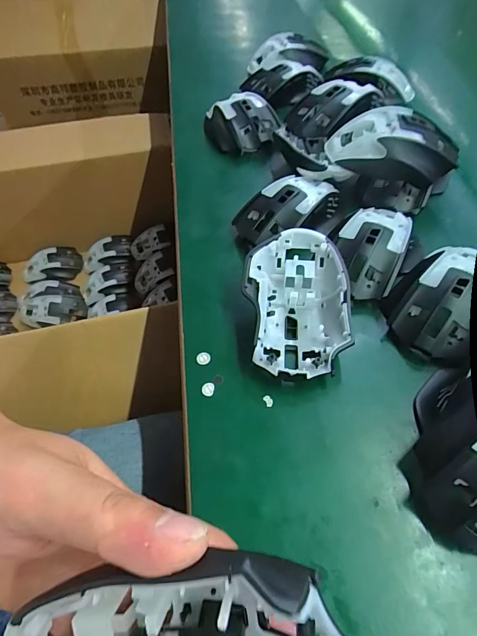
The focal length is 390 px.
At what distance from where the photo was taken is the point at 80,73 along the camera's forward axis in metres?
0.94

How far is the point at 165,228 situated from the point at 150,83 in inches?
18.24

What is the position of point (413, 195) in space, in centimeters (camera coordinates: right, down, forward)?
(16.1, -11.3, 35.6)

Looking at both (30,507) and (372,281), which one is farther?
(372,281)

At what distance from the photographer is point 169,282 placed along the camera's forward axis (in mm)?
678

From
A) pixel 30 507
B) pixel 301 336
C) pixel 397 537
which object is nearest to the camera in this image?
pixel 30 507

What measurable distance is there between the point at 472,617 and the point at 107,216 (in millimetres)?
743

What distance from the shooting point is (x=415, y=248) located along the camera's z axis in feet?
1.12

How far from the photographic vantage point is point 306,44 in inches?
20.48

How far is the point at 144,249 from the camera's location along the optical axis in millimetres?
762

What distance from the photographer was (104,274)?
0.74 metres

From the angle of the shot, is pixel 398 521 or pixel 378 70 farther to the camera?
pixel 378 70

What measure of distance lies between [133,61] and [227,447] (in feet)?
3.23

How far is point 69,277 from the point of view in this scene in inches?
30.51

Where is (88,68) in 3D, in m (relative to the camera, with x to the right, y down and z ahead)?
(-0.359, -0.598, 0.928)

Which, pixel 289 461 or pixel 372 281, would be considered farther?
pixel 372 281

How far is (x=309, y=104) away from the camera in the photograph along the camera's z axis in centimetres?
38.6

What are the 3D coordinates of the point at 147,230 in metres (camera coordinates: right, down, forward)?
(-0.177, -0.170, 0.752)

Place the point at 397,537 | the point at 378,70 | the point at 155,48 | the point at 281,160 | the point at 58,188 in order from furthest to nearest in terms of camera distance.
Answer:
the point at 155,48 > the point at 58,188 > the point at 378,70 > the point at 281,160 > the point at 397,537

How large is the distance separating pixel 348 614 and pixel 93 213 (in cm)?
71.7

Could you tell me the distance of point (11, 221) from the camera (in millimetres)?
720

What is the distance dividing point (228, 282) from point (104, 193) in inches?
18.62

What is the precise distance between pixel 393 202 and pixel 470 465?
0.24 meters
